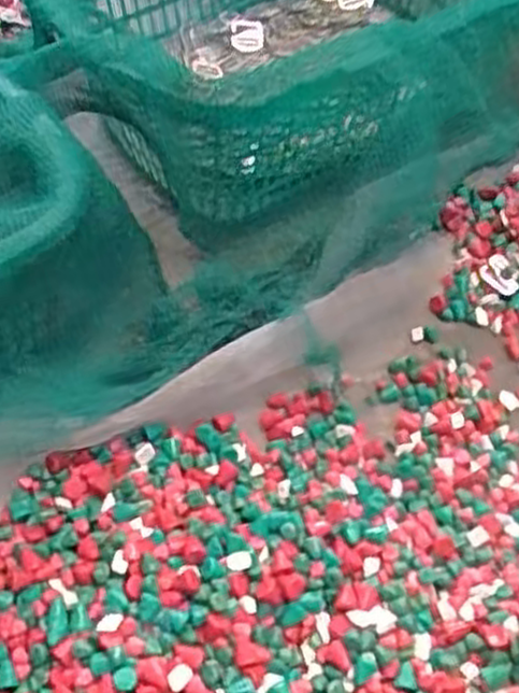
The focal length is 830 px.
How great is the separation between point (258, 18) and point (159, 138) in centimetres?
32.8

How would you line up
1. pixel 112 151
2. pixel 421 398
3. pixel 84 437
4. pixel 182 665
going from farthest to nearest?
pixel 112 151 → pixel 421 398 → pixel 84 437 → pixel 182 665

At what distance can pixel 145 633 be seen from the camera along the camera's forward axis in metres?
0.48

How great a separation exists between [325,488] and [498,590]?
5.07 inches

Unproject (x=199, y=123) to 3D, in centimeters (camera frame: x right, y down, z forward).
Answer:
(-4.7, -17.4, 65.3)

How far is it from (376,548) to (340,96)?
37.5cm

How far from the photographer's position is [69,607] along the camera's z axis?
1.659 ft

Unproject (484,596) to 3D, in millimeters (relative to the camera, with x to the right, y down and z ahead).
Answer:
(142, 159, 535)

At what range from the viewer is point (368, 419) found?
2.085 feet

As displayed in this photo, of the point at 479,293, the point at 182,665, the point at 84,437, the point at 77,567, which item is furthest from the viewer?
the point at 479,293

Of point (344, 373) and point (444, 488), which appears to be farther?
point (344, 373)

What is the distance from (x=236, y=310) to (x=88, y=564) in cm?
23.0

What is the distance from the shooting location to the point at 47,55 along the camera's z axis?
709 mm

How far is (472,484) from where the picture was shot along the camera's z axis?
598 millimetres

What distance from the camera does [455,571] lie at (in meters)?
0.55

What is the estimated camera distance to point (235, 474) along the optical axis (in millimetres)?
580

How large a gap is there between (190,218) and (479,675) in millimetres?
454

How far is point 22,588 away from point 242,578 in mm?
142

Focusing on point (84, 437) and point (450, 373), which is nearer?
point (84, 437)

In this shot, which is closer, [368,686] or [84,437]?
[368,686]

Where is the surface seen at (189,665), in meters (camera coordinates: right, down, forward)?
(-0.040, 0.184, 0.474)

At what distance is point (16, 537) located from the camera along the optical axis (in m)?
0.56

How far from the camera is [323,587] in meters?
0.52
